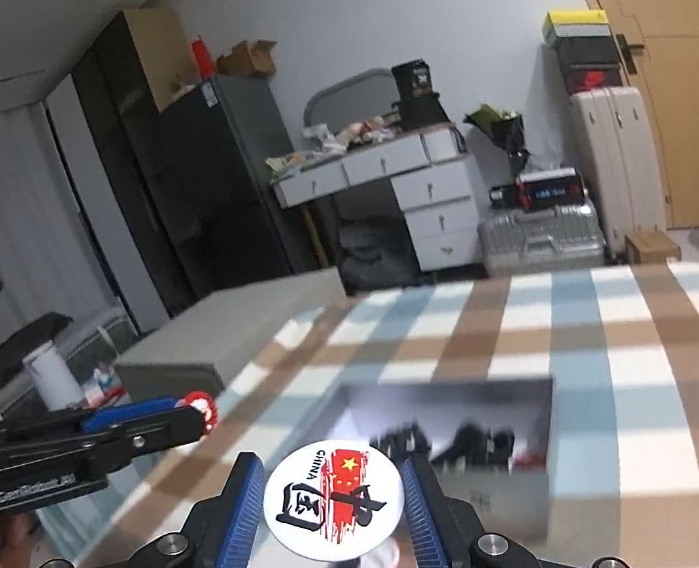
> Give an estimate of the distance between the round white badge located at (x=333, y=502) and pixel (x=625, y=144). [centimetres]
approx. 171 centimeters
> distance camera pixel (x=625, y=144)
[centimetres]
approx. 128 centimeters
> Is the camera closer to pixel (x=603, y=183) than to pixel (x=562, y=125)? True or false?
true
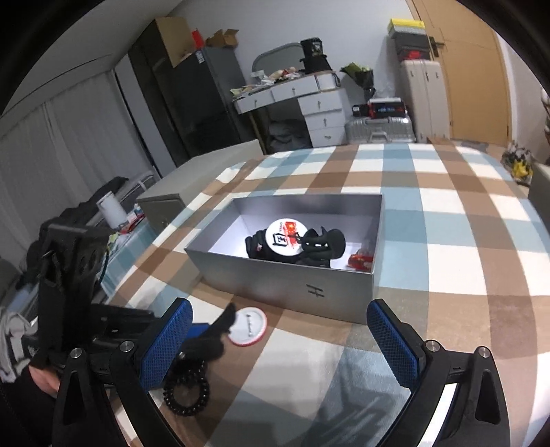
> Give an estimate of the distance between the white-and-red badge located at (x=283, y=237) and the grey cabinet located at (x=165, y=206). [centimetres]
approx. 51 centimeters
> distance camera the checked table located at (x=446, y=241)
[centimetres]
approx. 18 centimeters
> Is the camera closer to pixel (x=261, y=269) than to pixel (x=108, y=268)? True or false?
true
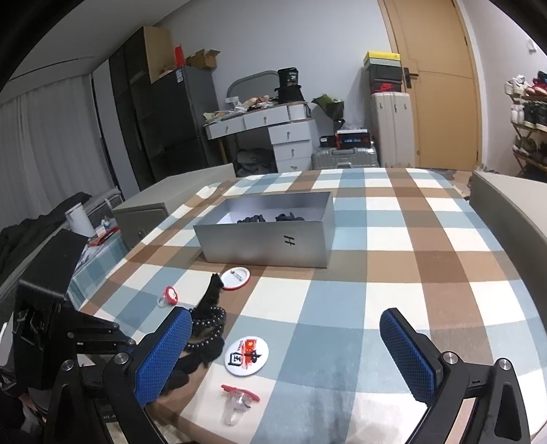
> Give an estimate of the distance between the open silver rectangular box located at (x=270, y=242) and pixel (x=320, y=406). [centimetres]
approx. 19 centimeters
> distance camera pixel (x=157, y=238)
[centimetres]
approx. 47 centimeters
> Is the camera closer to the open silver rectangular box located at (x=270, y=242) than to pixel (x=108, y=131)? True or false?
true
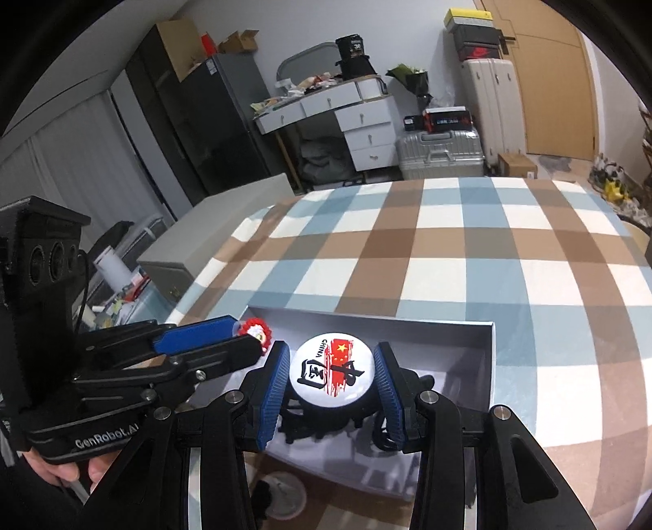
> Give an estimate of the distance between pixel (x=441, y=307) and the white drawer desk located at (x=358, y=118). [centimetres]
approx. 154 centimeters
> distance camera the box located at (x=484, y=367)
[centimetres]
approx. 12 centimeters
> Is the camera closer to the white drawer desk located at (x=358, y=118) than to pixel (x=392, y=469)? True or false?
false
